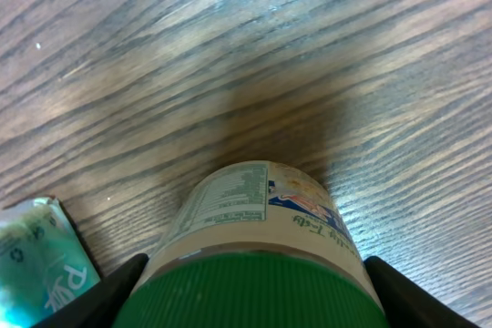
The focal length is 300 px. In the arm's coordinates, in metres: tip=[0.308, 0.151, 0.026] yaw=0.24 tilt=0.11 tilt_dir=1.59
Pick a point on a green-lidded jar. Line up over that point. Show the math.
Green-lidded jar: at (254, 265)
Going straight down, the gripper lands at: (263, 219)
Gap right in the image: about -0.003 m
Gap up in the image: about 0.022 m (as if seen from straight overhead; perspective puts the point's pixel below the landing spot)
Image right, in the arm's axes = (cos(yaw), sin(yaw)) = (cos(0.24), sin(0.24)) = (0.971, 0.238)
Image up, in the arm's axes = (-sin(yaw), cos(yaw)) = (-0.238, 0.971)
Move = gap right * image right + gap up * image up = -0.003 * (0.971, 0.238) + 0.022 * (-0.238, 0.971) = (-0.008, 0.021) m
New position = tip + move = (0.308, 0.151) + (-0.008, 0.021) = (0.300, 0.172) m
Distance to move = sqrt((-0.008)^2 + 0.021^2) = 0.022 m
Lined up already (within 0.02 m)? 0.022 >= 0.02, so no
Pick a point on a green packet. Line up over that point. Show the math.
Green packet: at (35, 271)
Going straight down, the gripper lands at: (263, 219)
Gap right in the image: about -0.077 m
Gap up in the image: about -0.003 m
Image right, in the arm's axes = (cos(yaw), sin(yaw)) = (cos(0.24), sin(0.24)) = (0.971, 0.238)
Image up, in the arm's axes = (-sin(yaw), cos(yaw)) = (-0.238, 0.971)
Move = gap right * image right + gap up * image up = -0.077 * (0.971, 0.238) + (-0.003) * (-0.238, 0.971) = (-0.074, -0.021) m
New position = tip + move = (0.308, 0.151) + (-0.074, -0.021) = (0.234, 0.130) m
Distance to move = sqrt((-0.074)^2 + (-0.021)^2) = 0.077 m
Lined up already (within 0.02 m)? 0.077 >= 0.02, so no
